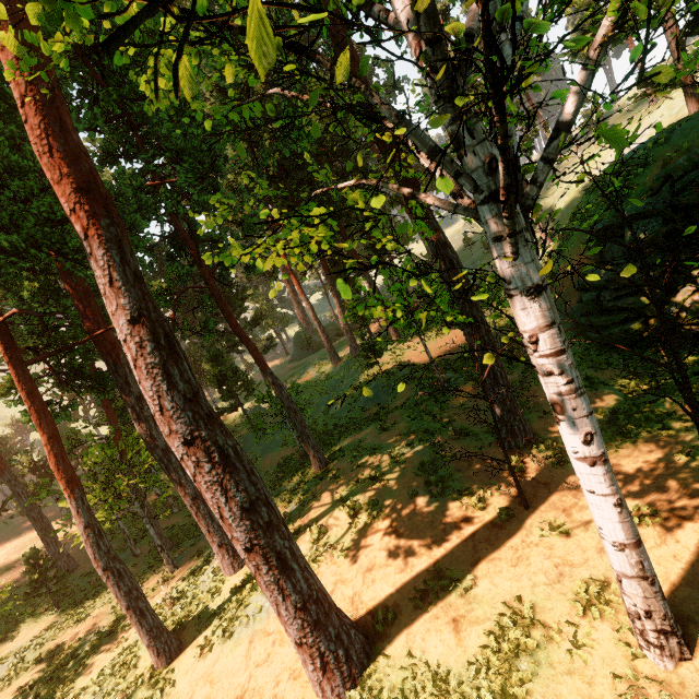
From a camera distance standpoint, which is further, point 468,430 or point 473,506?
point 468,430

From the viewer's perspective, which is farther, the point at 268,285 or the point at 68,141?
the point at 268,285

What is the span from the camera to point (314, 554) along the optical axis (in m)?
11.8

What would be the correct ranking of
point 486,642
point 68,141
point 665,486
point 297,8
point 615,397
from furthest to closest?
point 615,397
point 665,486
point 486,642
point 68,141
point 297,8

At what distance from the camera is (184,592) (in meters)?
14.6

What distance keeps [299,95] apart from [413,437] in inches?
549

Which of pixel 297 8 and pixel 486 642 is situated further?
pixel 486 642

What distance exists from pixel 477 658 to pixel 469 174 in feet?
29.1

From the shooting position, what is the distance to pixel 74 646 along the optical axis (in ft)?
48.7

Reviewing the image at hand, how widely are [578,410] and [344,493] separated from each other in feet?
35.5

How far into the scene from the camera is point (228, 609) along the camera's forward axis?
11.5 meters

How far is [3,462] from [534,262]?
29984 millimetres

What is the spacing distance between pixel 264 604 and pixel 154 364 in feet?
29.2

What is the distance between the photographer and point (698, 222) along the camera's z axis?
1364cm

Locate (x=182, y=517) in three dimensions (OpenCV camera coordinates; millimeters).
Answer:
(-11907, 11985, 24984)

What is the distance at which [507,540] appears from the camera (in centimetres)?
942

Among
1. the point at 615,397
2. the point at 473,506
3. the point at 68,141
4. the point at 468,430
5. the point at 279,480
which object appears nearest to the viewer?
the point at 68,141

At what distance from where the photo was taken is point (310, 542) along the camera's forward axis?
12.4 metres

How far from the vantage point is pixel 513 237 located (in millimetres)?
4695

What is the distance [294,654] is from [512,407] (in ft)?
32.7

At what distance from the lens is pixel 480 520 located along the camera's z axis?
34.2 feet

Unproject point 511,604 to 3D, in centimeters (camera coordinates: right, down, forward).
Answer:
(356, 560, 768)

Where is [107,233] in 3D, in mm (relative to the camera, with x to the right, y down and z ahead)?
(-4483, -2155, 6477)
